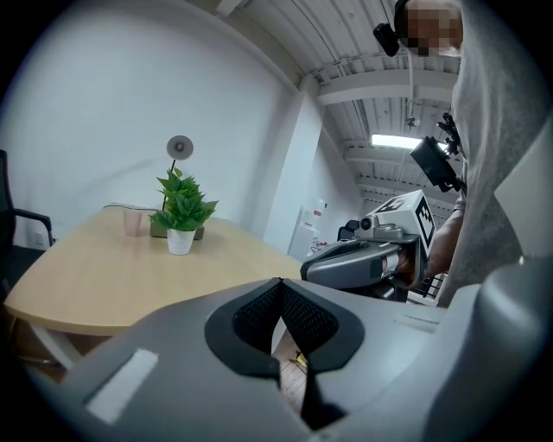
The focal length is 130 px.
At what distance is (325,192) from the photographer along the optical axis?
2603 millimetres

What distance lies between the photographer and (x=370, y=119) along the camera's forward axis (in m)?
1.70

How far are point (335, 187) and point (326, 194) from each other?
0.49m

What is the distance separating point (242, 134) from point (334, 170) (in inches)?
89.58

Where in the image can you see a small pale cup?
(131, 224)

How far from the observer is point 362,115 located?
1661 millimetres

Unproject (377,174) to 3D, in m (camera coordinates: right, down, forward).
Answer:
(3.370, -1.504, 3.683)

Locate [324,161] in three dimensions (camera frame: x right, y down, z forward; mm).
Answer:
(891, -1098, 2306)

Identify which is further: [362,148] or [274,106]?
[362,148]

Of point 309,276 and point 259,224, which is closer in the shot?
point 309,276

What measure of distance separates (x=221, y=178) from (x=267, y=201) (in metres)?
0.52

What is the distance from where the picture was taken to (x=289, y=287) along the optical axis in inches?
3.71

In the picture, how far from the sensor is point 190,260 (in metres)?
0.39

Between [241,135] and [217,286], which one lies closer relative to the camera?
[217,286]

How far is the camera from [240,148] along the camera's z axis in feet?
3.78

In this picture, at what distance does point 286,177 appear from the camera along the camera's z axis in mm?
1363

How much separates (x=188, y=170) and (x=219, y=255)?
822mm

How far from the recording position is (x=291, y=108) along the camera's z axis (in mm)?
1333
